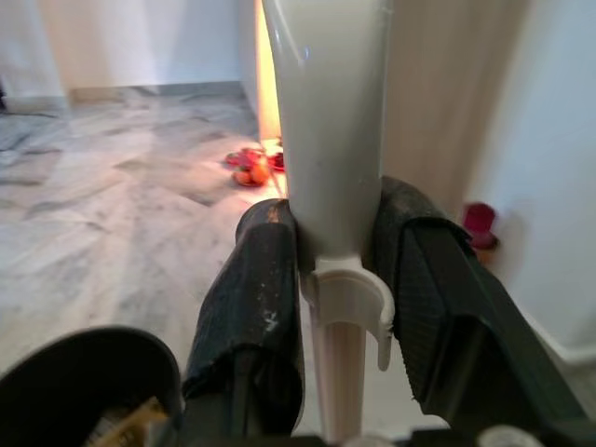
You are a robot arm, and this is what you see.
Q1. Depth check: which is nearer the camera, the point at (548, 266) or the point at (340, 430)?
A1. The point at (340, 430)

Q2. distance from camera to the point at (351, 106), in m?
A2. 0.068 m

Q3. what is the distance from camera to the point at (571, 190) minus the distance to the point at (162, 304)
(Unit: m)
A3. -0.262 m

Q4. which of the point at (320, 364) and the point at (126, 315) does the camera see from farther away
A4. The point at (126, 315)

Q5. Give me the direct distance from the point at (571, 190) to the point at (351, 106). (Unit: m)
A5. 0.943 m

